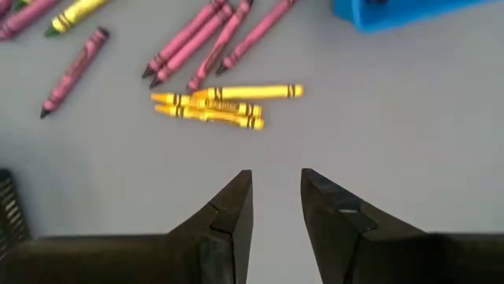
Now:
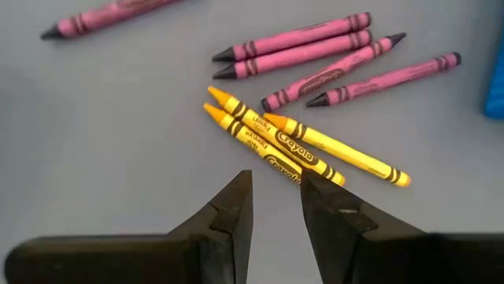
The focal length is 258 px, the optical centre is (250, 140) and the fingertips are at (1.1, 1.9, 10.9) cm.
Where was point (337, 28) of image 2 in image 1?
[205, 13]
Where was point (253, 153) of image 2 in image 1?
[199, 121]
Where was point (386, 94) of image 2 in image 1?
[263, 40]
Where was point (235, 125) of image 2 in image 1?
[178, 110]
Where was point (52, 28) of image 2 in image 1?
[42, 109]
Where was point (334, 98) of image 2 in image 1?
[228, 62]
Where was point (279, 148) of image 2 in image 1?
[212, 111]
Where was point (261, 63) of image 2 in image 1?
[171, 64]
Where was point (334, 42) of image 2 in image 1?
[209, 25]
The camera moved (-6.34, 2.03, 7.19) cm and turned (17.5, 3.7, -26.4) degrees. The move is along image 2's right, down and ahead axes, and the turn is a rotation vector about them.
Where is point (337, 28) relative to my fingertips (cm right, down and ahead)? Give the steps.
Same point in image 1: (205, 13)
Lens distortion: small
Without the rotation = (205, 13) rotated by (-17.5, -3.7, 26.4) degrees = (232, 88)
Parallax in x = 232 − 337 = -105 px
Pixels from centre = 232 − 250 = -18 px
Depth = (focal length × move right − pixels from centre × move ahead) / parallax = (258 × (-6.34) − (-18) × 7.19) / (-105) = (-1635.72 − (-129.42)) / (-105) = -1506.3 / (-105) = 14.3 cm
Right of the camera = (x − centre x) × depth / focal length = (337 − 250) × 14.3 / 258 = 4.8 cm
Down from the camera = (y − centre y) × depth / focal length = (28 − 140) × 14.3 / 258 = -6.2 cm
Offset = (right, down, depth) − fingertips = (4.8, -6.2, 14.3) − (1.1, 1.9, 10.9) = (3.7, -8.1, 3.4) cm
If I closed now, would that point be between the fingertips? no
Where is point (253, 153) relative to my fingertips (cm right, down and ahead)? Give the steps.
Same point in image 1: (199, 121)
Lens distortion: small
Without the rotation = (199, 121) rotated by (-17.5, -3.7, 26.4) degrees = (177, 173)
Parallax in x = 177 − 253 = -76 px
Pixels from centre = 177 − 250 = -73 px
Depth = (focal length × move right − pixels from centre × move ahead) / parallax = (258 × (-6.34) − (-73) × 7.19) / (-76) = (-1635.72 − (-524.87)) / (-76) = -1110.85 / (-76) = 14.6 cm
Right of the camera = (x − centre x) × depth / focal length = (253 − 250) × 14.6 / 258 = 0.2 cm
Down from the camera = (y − centre y) × depth / focal length = (153 − 140) × 14.6 / 258 = 0.7 cm
Offset = (right, down, depth) − fingertips = (0.2, 0.7, 14.6) − (1.1, 1.9, 10.9) = (-0.9, -1.2, 3.7) cm
If I closed now, would that point be between the fingertips? no
